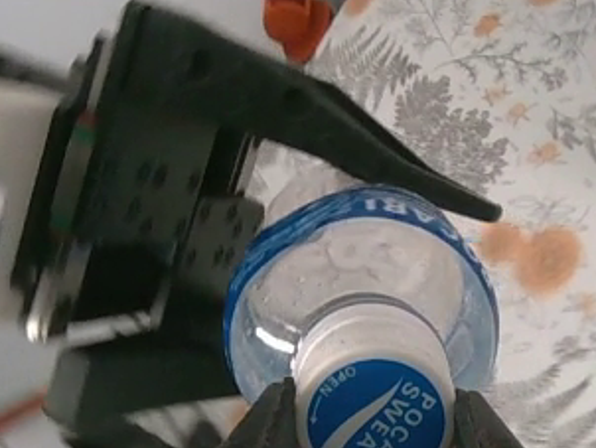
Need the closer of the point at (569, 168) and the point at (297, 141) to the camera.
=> The point at (297, 141).
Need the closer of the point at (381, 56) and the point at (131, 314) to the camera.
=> The point at (131, 314).
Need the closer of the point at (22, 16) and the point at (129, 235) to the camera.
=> The point at (129, 235).
